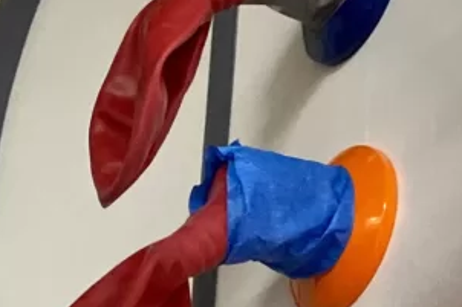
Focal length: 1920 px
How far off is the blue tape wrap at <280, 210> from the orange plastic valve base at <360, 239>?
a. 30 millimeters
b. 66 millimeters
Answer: a
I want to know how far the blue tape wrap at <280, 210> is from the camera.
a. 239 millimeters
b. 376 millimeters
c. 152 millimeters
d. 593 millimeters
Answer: d
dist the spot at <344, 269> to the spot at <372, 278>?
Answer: 10 millimeters
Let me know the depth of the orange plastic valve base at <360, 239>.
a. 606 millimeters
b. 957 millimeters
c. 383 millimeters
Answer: a
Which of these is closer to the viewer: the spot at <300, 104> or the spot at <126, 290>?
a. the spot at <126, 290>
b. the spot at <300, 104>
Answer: a
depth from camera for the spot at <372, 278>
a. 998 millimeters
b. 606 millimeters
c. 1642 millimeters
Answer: b
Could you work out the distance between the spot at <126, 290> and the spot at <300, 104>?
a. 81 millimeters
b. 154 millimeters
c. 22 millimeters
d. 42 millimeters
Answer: b
